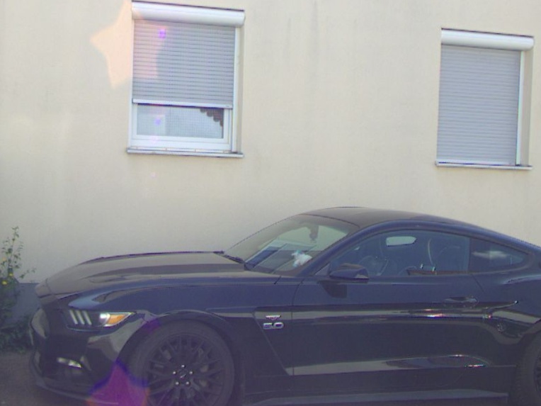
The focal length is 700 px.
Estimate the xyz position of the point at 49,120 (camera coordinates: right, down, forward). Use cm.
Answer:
(-205, -74, 626)

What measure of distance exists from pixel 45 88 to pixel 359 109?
3202 mm

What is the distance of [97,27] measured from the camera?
6418mm

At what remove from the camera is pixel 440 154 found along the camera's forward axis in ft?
25.7

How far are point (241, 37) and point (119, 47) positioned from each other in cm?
123

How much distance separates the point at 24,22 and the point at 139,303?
3.32 m

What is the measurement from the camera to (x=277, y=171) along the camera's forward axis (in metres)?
7.16

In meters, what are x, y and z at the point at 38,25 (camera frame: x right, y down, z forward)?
(-2.14, -1.58, 6.21)

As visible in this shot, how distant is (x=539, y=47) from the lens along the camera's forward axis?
326 inches

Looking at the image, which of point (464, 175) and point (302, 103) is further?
point (464, 175)

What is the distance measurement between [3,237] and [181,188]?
1761 mm

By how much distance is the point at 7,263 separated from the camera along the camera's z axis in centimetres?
617

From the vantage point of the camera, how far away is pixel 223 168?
6.92 meters

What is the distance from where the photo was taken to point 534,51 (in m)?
8.26

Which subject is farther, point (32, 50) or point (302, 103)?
point (302, 103)

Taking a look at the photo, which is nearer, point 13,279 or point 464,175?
point 13,279

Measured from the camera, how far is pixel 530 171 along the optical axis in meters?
8.29

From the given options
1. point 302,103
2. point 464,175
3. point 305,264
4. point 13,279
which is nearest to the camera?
point 305,264

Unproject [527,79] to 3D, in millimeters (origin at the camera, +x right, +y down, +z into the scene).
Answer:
(2762, -1307, 8285)

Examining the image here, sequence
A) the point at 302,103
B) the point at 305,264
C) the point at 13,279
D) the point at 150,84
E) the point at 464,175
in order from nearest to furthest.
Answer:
1. the point at 305,264
2. the point at 13,279
3. the point at 150,84
4. the point at 302,103
5. the point at 464,175

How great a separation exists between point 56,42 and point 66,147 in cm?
93

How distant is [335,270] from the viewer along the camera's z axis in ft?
14.9

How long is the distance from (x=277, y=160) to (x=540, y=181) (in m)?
3.12
